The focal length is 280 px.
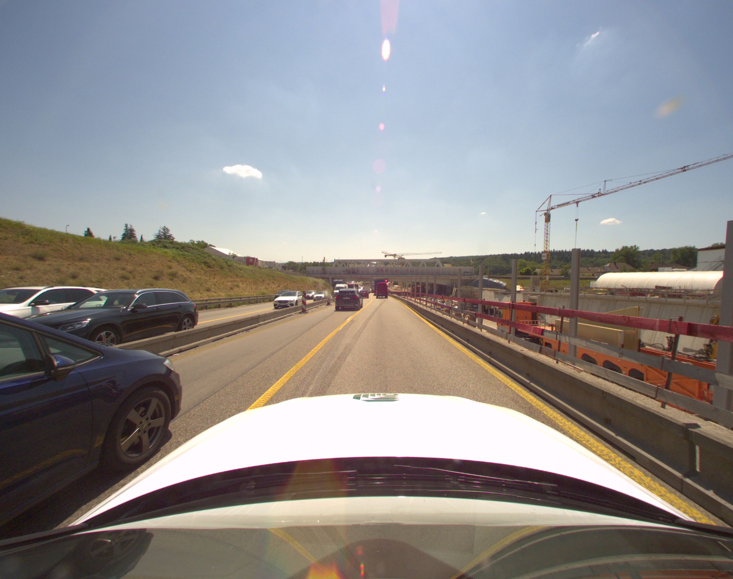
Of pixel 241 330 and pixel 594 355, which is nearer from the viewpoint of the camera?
pixel 241 330

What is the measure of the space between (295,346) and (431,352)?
3532mm

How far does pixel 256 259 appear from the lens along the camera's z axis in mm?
70823

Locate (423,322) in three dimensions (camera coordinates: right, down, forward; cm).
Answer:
(251, 148, 1232)

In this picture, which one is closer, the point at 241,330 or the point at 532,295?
the point at 241,330

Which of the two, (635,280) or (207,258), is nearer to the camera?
(207,258)

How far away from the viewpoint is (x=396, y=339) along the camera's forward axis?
8438mm

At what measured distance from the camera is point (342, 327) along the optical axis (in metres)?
11.1

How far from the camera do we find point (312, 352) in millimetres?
6747

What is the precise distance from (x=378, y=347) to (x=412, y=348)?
2.84 feet

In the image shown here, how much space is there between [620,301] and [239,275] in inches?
2083

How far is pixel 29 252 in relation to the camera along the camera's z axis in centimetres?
1819

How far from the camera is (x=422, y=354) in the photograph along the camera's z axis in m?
6.31

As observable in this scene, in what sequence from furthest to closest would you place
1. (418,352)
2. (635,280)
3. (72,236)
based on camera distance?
(635,280), (72,236), (418,352)

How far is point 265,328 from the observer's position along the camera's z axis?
1110 centimetres

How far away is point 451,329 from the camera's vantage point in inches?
357

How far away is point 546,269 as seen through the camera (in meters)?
71.5

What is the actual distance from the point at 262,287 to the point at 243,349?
42.9m

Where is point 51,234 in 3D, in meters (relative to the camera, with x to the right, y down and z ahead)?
(-24.55, -4.23, 22.12)

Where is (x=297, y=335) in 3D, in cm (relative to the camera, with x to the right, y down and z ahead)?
(-228, 153, 925)

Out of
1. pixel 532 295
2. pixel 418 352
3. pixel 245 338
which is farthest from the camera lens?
pixel 532 295

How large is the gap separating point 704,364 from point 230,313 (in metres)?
25.4

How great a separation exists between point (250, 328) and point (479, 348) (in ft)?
28.5
